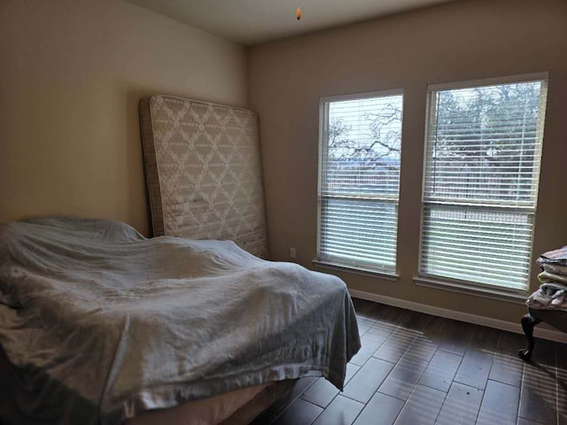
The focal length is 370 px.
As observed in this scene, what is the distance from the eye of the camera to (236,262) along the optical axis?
2.47 metres

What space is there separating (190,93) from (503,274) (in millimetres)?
3248

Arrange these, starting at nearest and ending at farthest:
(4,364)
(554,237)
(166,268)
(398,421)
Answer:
(4,364) → (398,421) → (166,268) → (554,237)

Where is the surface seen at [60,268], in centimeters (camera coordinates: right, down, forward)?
(-133, 34, 224)

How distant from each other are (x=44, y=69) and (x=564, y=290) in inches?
149

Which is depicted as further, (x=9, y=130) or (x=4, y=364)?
(x=9, y=130)

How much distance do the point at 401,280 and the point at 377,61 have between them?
2.07 m

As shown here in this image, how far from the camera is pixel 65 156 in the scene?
9.14ft

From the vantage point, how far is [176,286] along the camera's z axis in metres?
2.04

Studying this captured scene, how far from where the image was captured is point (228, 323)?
5.51 ft

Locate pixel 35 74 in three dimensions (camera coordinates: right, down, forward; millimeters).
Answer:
(-1708, -950, 2584)

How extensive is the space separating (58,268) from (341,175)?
2619mm

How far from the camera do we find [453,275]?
3.31 metres

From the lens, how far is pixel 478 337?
2963 mm

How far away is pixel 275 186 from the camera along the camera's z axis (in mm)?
4289

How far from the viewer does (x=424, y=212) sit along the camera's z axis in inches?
134

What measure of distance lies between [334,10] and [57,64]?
225 cm

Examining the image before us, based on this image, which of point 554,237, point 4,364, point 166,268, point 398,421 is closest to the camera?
point 4,364

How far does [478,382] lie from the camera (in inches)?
92.7

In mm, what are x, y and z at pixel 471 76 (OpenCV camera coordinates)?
(1536, -1110, 3057)

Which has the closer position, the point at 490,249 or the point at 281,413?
the point at 281,413

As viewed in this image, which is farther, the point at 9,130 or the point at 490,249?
the point at 490,249

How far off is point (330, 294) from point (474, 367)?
1237 millimetres
